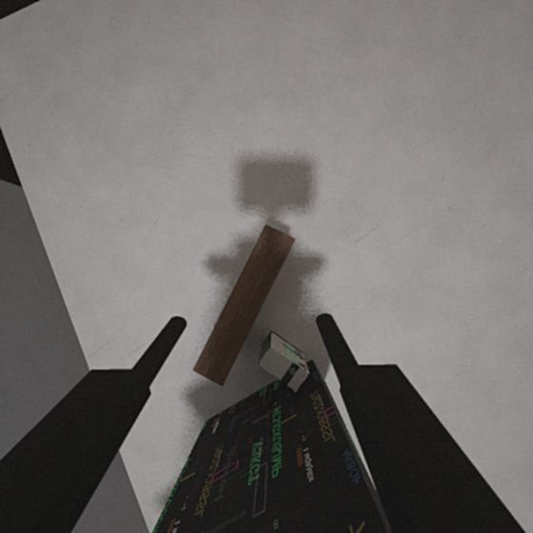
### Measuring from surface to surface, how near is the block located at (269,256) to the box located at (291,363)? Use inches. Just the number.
0.8

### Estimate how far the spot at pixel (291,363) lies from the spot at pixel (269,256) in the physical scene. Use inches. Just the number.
4.1

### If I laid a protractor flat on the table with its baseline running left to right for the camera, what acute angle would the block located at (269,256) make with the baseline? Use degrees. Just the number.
64

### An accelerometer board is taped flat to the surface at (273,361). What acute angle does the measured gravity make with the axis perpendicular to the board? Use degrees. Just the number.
0

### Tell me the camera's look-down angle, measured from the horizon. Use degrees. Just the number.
87

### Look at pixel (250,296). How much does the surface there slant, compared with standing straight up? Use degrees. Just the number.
90

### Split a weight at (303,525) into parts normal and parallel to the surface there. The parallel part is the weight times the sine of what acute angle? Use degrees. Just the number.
90

